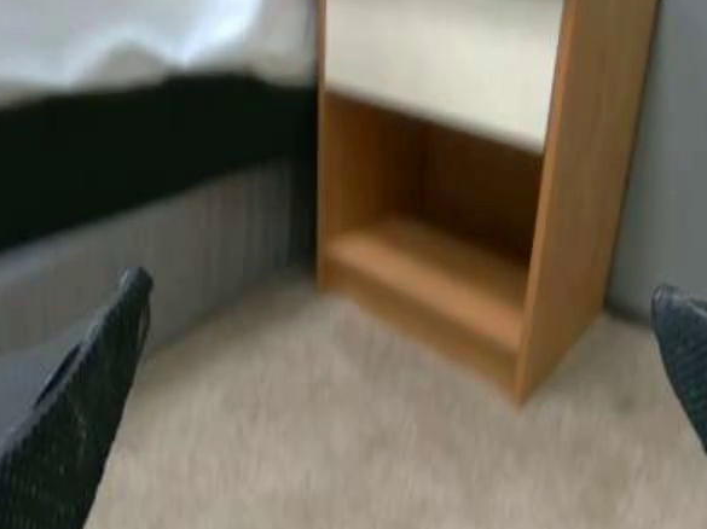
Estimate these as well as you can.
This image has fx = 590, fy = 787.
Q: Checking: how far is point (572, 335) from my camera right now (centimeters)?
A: Roughly 91.0 cm from the viewpoint.
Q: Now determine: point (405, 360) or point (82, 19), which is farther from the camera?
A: Point (405, 360), by depth.
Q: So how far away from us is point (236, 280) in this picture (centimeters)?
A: Somewhere near 97.9 cm.
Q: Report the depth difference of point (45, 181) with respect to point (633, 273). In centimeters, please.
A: Just about -30.0 cm.
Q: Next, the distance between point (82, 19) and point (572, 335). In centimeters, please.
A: About 74.1 cm.
